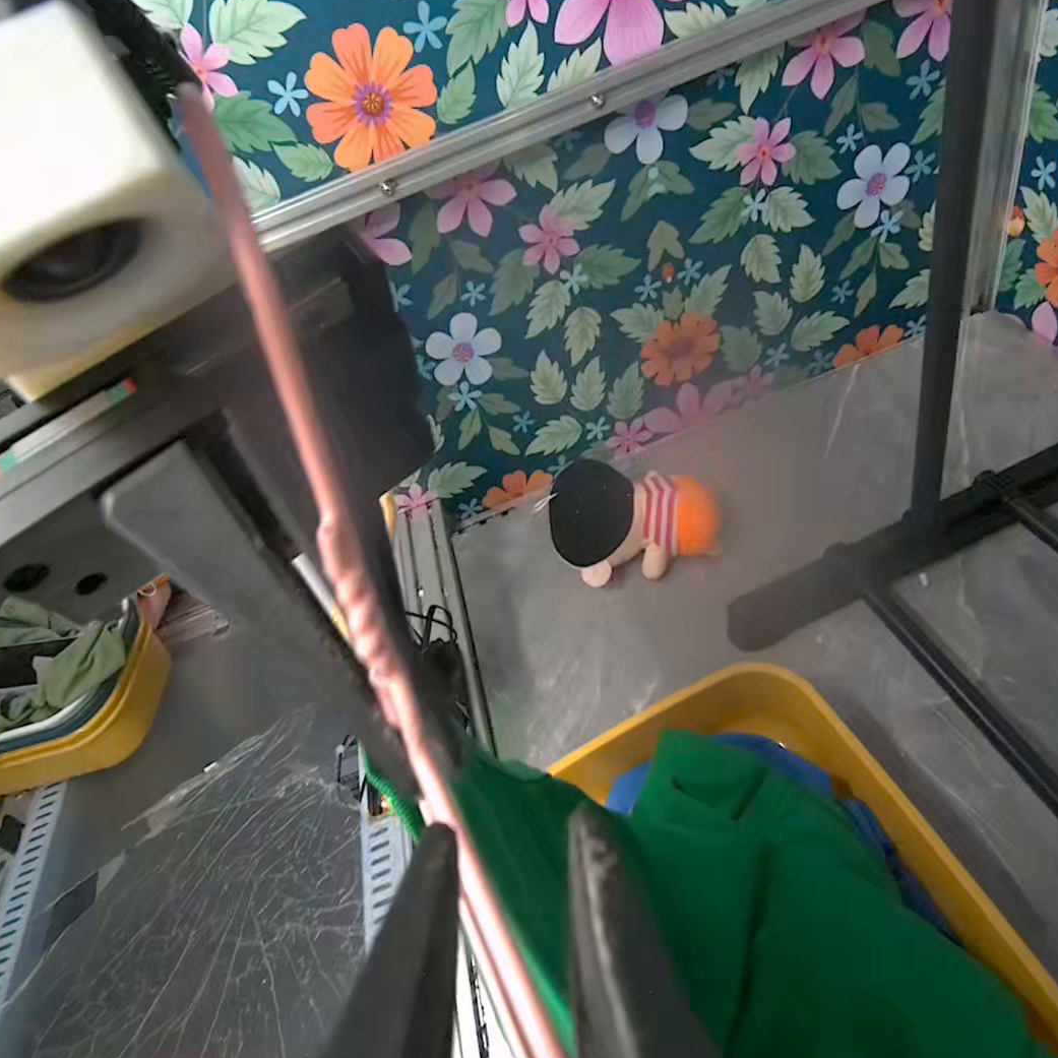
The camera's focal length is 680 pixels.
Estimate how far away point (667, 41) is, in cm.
65.2
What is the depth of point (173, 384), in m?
0.142
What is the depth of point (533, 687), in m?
0.675
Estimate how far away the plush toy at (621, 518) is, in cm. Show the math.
Physical size ~ 16.7 cm
Endpoints: (551, 528), (715, 506)
Apparent size = sqrt((715 - 551)**2 + (528 - 506)**2) = 165 px
Depth = focal length * physical size / apparent size = 680 * 16.7 / 165 = 68.8 cm
